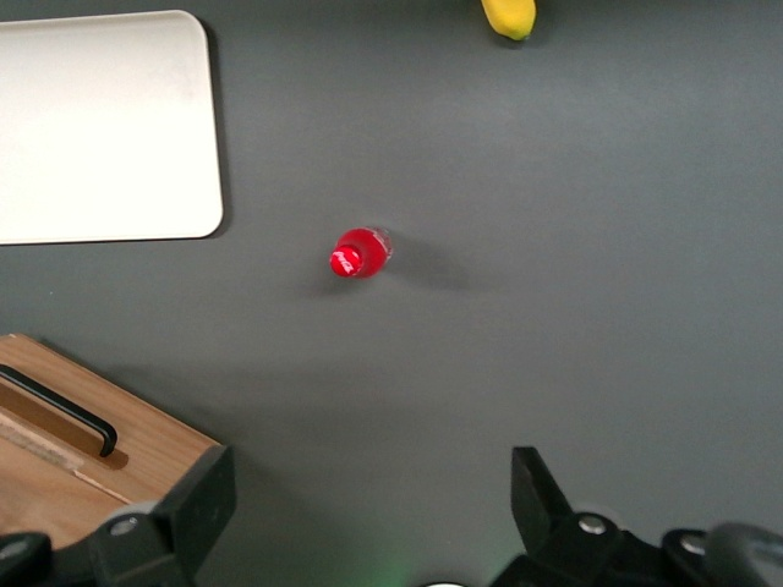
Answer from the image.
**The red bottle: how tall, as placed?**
190 mm

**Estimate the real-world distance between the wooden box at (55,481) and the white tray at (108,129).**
419 mm

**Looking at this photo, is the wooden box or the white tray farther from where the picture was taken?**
the white tray

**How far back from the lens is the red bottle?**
423 mm

